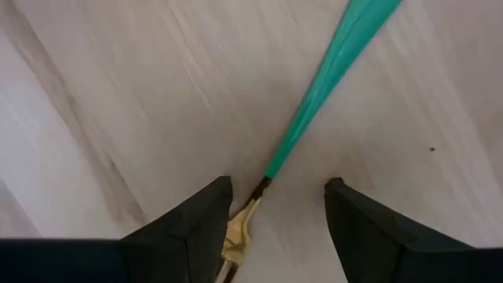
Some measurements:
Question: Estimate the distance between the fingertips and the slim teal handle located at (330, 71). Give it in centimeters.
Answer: About 5.1 centimeters.

